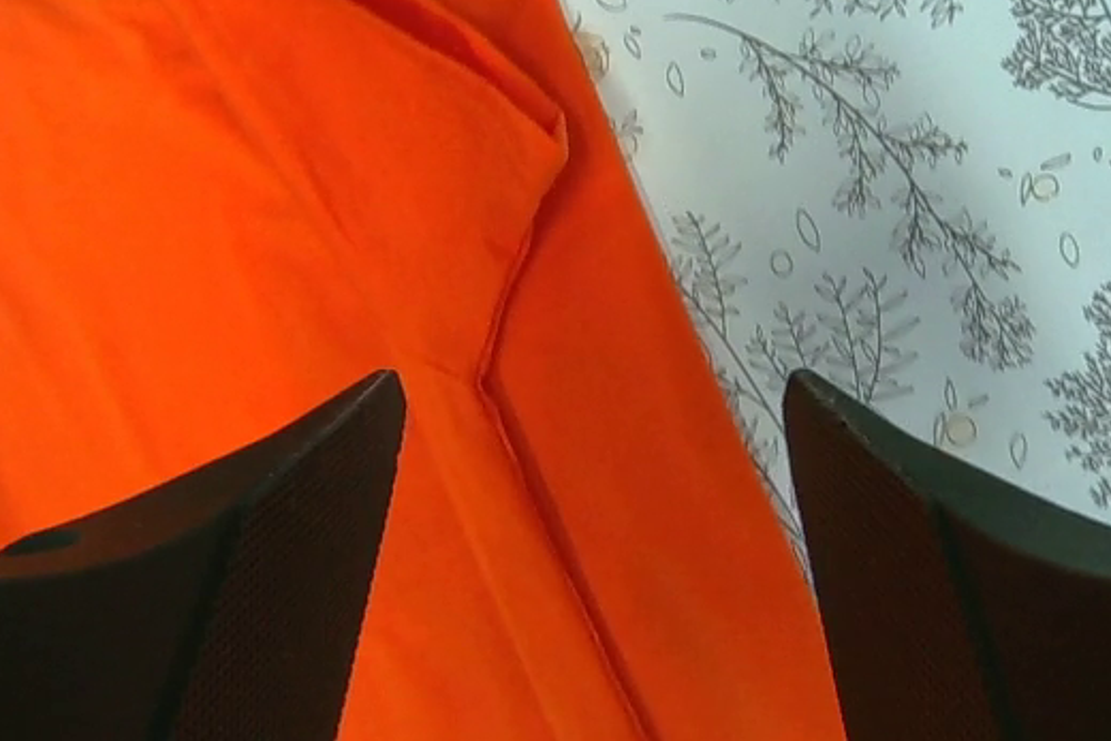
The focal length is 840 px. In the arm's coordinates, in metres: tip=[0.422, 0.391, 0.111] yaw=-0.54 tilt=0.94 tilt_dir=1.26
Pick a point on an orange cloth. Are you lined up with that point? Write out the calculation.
Orange cloth: at (263, 142)
Going straight down, the gripper lands at: (688, 359)
Error right in the picture ≈ -0.133 m
Error up in the picture ≈ 0.067 m
Picture right, in the arm's axes = (cos(yaw), sin(yaw)) = (cos(-0.54), sin(-0.54)) = (0.858, -0.514)
Picture up, in the arm's axes = (-sin(yaw), cos(yaw)) = (0.514, 0.858)
Move = error right × picture right + error up × picture up = -0.133 × (0.858, -0.514) + 0.067 × (0.514, 0.858) = (-0.080, 0.126) m
Goal = tip + move = (0.422, 0.391) + (-0.080, 0.126) = (0.342, 0.517) m
Length of the move = √((-0.080)² + 0.126²) = 0.149 m
Lined up (within 0.02 m)? 0.149 ≥ 0.02, so no
